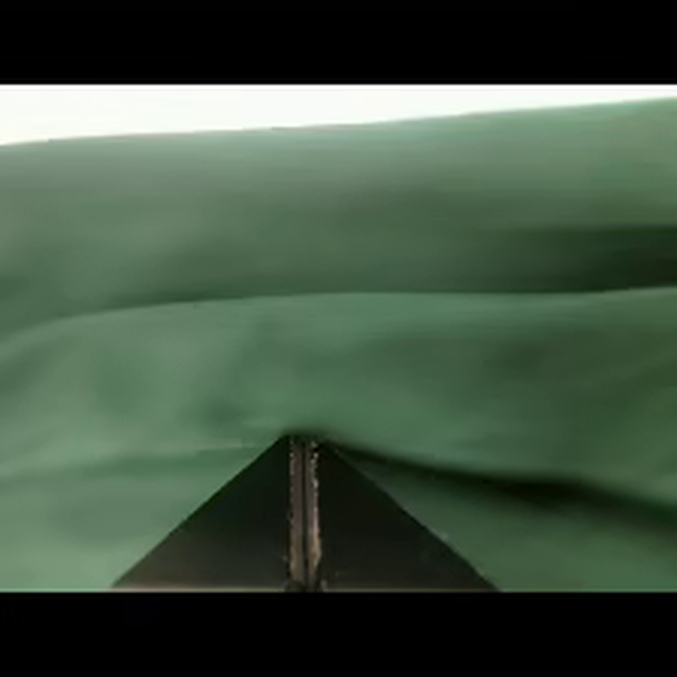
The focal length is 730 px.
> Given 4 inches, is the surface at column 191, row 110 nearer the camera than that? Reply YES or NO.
NO
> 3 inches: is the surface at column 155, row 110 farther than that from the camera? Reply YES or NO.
YES
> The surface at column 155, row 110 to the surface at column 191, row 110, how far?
0.5 inches
